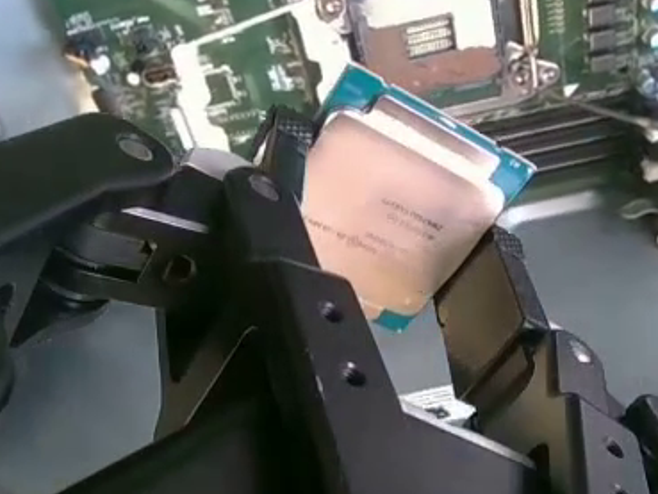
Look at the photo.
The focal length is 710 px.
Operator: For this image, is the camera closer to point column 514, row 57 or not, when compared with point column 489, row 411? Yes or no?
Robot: no
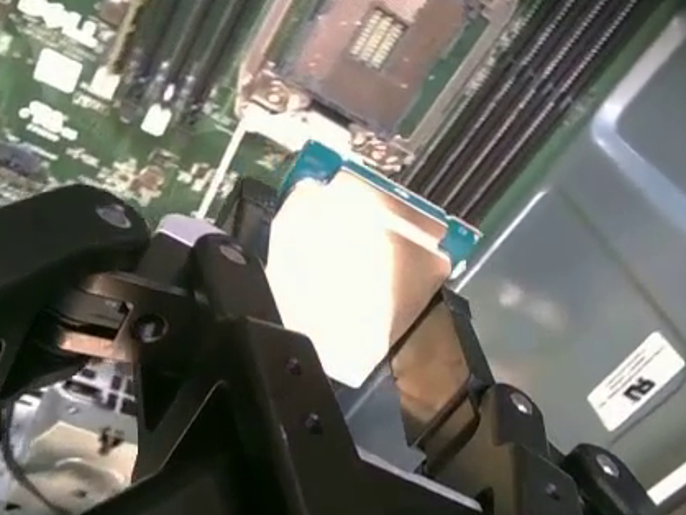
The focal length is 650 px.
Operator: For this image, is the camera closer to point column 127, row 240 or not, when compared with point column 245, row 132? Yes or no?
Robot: yes
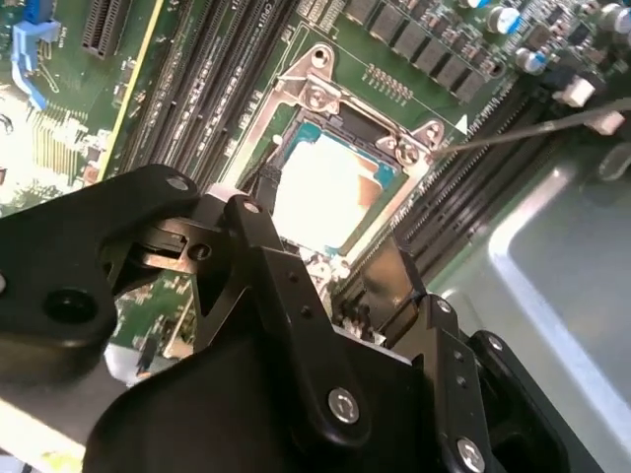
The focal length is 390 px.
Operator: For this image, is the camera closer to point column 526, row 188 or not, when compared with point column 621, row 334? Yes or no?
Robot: no
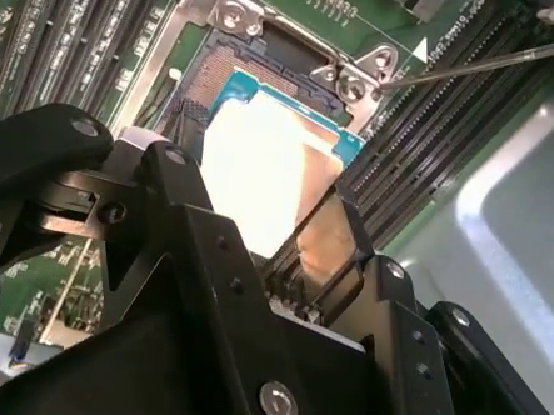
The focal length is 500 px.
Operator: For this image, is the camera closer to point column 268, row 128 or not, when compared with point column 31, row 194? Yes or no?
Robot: no
